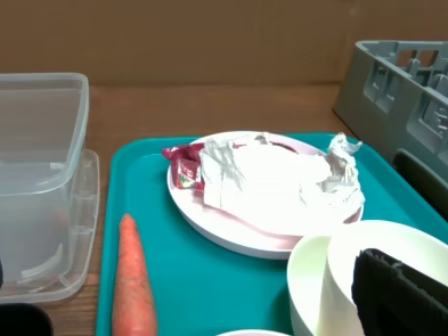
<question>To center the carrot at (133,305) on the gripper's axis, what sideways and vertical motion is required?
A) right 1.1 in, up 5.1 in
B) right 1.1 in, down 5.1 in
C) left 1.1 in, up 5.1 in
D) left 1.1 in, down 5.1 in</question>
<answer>D</answer>
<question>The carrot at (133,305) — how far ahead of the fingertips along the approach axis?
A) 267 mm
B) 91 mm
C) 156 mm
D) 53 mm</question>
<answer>B</answer>
